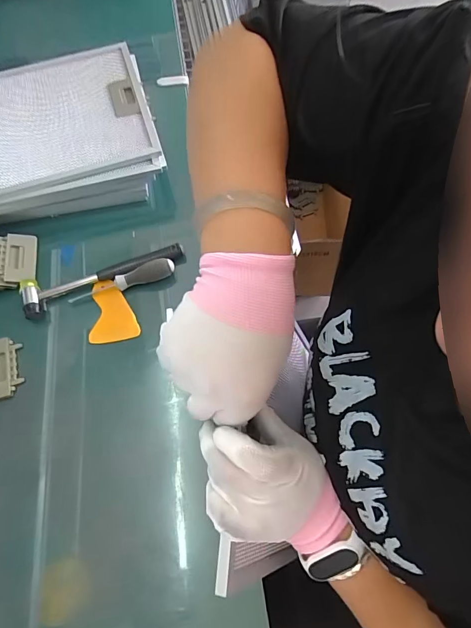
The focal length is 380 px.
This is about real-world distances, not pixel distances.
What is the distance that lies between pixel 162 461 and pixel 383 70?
1.483 ft

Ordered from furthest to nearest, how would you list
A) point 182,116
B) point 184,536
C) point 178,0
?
1. point 178,0
2. point 182,116
3. point 184,536

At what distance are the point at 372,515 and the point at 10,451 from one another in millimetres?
945

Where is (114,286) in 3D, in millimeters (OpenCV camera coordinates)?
(-179, -41, 569)

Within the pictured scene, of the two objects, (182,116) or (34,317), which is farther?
(182,116)

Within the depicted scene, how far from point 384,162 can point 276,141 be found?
0.08 m

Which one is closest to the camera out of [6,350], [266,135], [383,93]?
[383,93]

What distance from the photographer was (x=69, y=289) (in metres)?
0.57

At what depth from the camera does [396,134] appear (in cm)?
25.2

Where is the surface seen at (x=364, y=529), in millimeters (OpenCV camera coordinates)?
(96, 161, 286)

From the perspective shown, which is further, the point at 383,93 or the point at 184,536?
the point at 184,536

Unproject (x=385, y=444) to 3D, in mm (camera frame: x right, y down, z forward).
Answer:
(110, 96, 281)

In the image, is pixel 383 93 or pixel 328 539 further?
pixel 328 539

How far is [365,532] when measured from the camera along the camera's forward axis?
0.29 metres

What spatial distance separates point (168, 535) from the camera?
1.443ft

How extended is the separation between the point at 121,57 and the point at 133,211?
0.900 ft

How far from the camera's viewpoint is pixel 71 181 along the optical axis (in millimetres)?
579

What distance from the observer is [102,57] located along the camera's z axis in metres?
0.68

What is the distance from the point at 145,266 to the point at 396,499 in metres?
0.43

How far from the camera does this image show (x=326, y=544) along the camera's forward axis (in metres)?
0.31

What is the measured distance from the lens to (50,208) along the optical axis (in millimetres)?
614

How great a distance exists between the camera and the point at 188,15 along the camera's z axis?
1.15m

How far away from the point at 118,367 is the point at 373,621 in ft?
1.28
